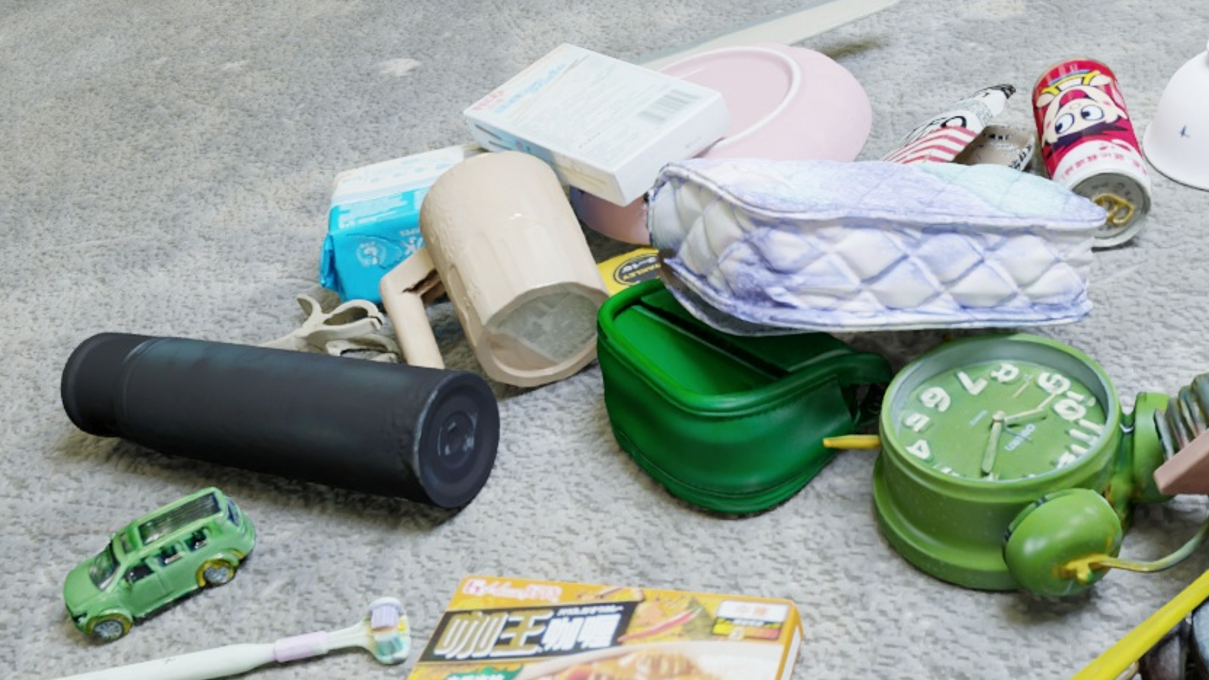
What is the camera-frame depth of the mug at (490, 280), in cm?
72.8
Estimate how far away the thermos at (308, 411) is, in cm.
70.4
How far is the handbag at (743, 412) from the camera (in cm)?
65.7
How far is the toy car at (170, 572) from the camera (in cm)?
64.3
